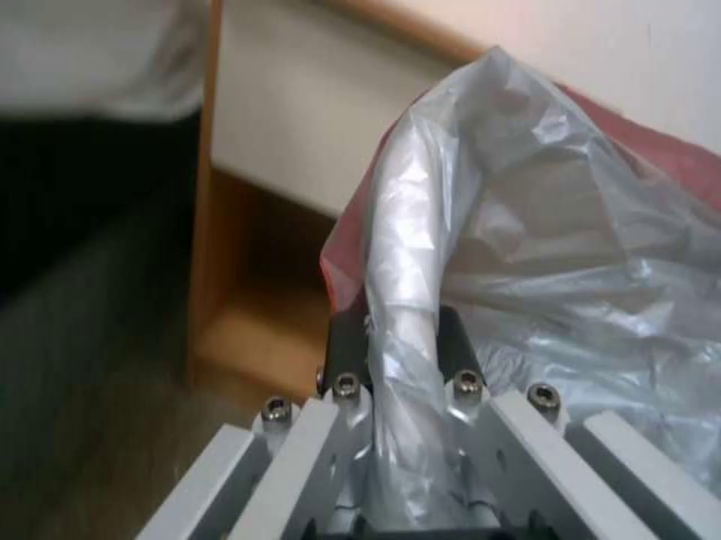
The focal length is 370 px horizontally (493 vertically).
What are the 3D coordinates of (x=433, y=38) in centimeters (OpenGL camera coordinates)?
(6.5, 16.0, -32.9)

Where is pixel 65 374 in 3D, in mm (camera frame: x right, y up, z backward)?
(-379, -96, -463)

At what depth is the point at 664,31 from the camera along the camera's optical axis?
59.1 cm

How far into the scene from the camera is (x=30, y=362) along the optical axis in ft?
1.271

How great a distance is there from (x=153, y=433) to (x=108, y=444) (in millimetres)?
51

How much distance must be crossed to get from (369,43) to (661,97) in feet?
1.889

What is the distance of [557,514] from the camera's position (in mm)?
69

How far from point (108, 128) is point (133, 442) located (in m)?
0.299

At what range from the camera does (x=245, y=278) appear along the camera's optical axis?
2.127ft

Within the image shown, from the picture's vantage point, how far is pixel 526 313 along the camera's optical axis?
0.579 ft

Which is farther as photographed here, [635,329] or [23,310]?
[23,310]

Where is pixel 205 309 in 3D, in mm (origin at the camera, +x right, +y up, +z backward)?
(-220, -37, -513)

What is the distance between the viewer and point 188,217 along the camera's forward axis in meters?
0.692

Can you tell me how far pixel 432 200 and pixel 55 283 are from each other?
0.437 metres

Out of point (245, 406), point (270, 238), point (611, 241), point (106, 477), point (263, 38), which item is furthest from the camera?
point (270, 238)

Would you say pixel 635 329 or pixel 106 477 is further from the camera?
pixel 106 477

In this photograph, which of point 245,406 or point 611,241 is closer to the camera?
point 611,241

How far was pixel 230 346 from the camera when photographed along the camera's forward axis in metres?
0.542

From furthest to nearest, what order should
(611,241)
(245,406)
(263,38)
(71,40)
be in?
(245,406), (263,38), (71,40), (611,241)

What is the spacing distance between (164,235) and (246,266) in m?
0.140

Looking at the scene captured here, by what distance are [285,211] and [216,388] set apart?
30.0 cm

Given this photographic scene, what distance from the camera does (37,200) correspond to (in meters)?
0.320

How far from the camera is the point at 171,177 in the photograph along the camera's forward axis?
55.8cm
